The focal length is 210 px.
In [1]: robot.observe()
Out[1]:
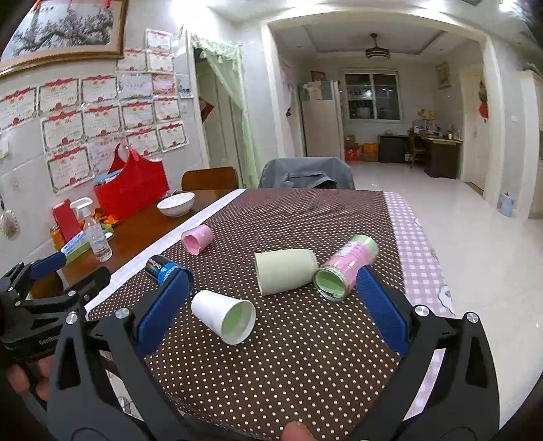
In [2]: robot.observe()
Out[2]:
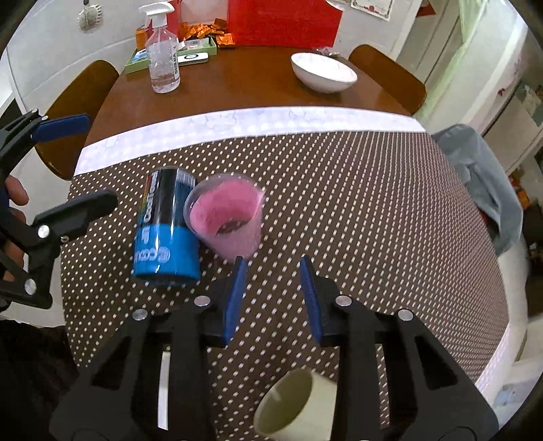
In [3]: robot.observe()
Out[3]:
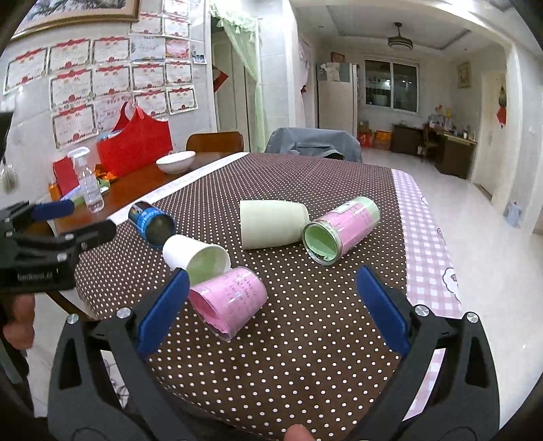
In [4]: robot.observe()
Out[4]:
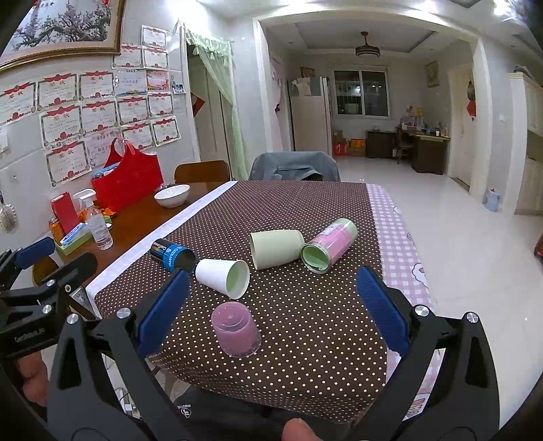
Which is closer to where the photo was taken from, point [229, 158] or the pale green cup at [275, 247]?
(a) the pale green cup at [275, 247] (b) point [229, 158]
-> a
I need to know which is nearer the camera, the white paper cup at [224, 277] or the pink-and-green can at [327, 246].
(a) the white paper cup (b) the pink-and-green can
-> a
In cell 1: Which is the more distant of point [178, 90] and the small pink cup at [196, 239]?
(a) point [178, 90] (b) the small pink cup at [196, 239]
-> a
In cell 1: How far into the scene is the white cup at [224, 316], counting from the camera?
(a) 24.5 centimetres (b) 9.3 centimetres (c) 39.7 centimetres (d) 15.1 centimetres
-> a
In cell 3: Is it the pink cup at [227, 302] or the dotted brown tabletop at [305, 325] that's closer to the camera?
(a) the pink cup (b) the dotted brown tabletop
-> a
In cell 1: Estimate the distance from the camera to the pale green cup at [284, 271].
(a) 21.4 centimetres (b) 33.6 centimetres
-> b
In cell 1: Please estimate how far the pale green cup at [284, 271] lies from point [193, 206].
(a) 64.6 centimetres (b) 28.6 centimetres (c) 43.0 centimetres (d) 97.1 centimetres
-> a
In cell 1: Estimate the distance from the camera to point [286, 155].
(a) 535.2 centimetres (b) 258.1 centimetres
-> b
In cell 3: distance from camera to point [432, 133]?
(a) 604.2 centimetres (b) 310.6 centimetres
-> b
